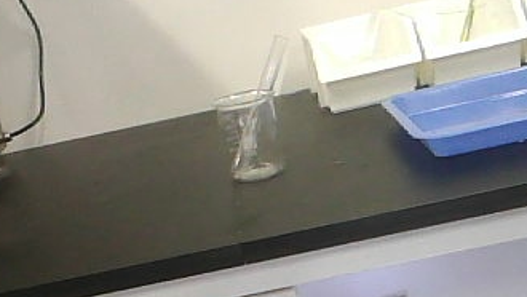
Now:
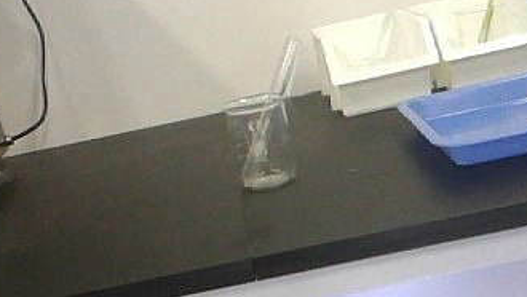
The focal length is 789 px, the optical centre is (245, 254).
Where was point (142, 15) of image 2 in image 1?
[137, 15]
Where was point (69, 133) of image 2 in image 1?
[66, 130]
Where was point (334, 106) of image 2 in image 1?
[322, 103]
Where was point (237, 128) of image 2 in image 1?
[227, 123]
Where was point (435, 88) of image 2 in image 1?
[418, 85]
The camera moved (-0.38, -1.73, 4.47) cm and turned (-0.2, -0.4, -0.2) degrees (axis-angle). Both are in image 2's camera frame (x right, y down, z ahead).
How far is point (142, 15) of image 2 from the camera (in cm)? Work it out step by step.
Match in image 1: (137, 15)
Lens distortion: small
Without the rotation = (137, 15) rotated by (0.2, 0.4, 0.2) degrees = (143, 12)
Parallax in y = 12 - 15 = -3 px, too small to triangulate
Estimated depth ≈ 138.7 cm
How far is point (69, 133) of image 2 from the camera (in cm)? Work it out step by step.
Match in image 1: (66, 130)
Lens distortion: small
Without the rotation = (66, 130) rotated by (0.2, 0.4, 0.2) degrees = (72, 127)
Parallax in y = 127 - 133 = -6 px, too small to triangulate
Estimated depth ≈ 145.6 cm
